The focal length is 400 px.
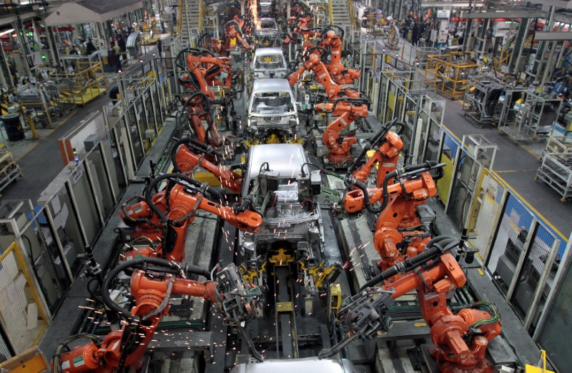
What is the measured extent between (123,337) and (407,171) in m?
4.15

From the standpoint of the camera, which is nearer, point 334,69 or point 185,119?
point 185,119

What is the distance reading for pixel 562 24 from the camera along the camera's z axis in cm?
1878

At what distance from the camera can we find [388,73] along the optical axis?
11.9m

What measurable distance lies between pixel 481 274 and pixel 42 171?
34.5ft

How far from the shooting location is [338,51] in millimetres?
13547

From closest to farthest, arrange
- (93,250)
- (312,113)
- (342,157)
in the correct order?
1. (93,250)
2. (342,157)
3. (312,113)

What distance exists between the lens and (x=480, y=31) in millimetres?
20031

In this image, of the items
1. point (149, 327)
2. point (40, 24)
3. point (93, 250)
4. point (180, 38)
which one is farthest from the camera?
point (40, 24)

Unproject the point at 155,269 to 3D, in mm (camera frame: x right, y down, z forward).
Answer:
(-1406, 890, 4355)

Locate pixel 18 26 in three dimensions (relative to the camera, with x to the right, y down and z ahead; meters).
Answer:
(-10.80, -6.48, 16.31)

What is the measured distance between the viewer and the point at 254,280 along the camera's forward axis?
18.2ft

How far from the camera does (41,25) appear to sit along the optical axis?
1923 centimetres

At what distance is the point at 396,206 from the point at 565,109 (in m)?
10.4

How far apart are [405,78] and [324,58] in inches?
171

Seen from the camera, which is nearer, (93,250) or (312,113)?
(93,250)

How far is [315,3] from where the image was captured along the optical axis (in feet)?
84.9

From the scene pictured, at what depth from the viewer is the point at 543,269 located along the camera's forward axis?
4.79 meters

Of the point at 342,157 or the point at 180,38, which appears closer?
the point at 342,157

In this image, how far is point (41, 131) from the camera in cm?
1309

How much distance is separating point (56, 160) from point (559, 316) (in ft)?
38.4

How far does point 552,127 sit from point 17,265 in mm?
13492

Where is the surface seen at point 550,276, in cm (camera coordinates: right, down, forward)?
(340, 115, 520)
